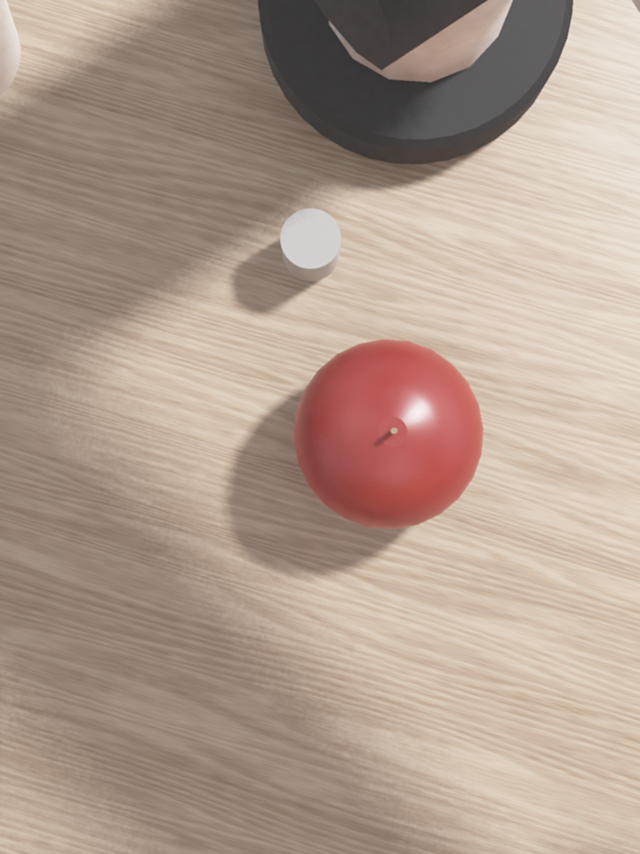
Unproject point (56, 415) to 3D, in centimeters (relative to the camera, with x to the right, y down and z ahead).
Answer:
(-12.5, -0.5, 62.8)

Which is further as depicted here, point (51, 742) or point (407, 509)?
point (51, 742)

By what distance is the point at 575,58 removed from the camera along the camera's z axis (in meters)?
0.634

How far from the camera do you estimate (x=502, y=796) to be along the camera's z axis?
2.040 feet

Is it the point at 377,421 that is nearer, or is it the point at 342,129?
the point at 377,421

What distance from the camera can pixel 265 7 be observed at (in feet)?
1.970

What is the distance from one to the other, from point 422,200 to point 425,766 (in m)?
0.267

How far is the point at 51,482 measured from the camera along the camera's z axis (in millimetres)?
627

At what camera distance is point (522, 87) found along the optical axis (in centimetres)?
59.8

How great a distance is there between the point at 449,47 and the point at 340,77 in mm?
63

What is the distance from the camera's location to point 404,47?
44.6cm

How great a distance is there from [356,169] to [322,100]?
0.045 metres

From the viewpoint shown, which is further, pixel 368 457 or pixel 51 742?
pixel 51 742

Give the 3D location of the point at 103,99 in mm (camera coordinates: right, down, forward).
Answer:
(-103, -156, 633)

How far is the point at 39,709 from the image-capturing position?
0.623m

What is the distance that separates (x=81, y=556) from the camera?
24.62 inches

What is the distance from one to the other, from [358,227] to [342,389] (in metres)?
0.108

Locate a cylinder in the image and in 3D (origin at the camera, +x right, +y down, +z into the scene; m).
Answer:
[311,244], at (-0.004, -0.081, 0.592)
